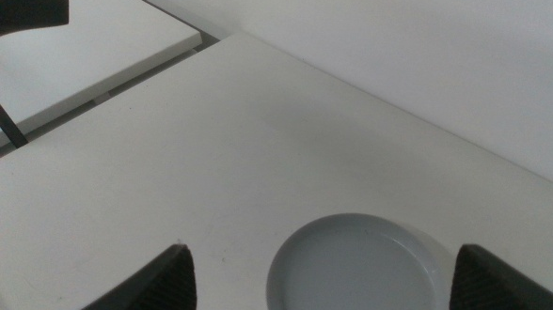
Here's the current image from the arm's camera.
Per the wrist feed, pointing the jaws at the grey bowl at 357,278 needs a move down.
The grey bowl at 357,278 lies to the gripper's right.
